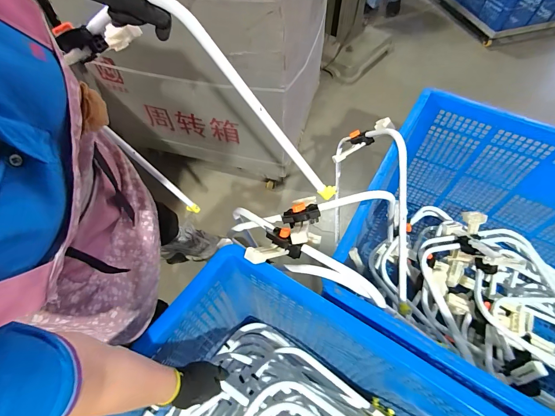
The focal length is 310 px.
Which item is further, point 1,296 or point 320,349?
point 320,349

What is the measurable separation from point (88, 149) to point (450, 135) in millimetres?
953

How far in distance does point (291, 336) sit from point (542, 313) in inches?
34.06

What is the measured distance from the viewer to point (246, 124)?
112.7cm

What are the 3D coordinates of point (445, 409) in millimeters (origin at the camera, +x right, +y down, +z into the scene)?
(276, 331, 522)

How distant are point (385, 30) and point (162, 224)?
7.494 ft

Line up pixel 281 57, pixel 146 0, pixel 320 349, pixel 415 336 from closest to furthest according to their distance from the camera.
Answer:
pixel 146 0 → pixel 415 336 → pixel 320 349 → pixel 281 57

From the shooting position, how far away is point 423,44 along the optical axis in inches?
89.24

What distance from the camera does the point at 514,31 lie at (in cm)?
211.6

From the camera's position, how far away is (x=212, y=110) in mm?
1106

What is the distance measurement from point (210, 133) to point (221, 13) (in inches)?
19.67

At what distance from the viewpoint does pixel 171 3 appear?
39.3 centimetres

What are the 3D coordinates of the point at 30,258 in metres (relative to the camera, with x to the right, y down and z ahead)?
(-0.184, 0.038, 0.237)

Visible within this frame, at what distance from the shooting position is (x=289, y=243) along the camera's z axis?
1.990 ft

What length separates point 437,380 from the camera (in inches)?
19.00

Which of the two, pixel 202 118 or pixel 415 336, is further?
pixel 202 118

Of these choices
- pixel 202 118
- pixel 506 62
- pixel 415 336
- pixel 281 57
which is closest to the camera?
pixel 415 336

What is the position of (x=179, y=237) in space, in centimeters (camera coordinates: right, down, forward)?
(-37.0, 11.1, 119.2)

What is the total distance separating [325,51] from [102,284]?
1.865 meters

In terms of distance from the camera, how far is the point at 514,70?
203.6cm

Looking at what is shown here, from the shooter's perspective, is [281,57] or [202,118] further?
[202,118]

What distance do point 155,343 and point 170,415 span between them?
1.259 feet

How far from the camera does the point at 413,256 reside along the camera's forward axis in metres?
1.078
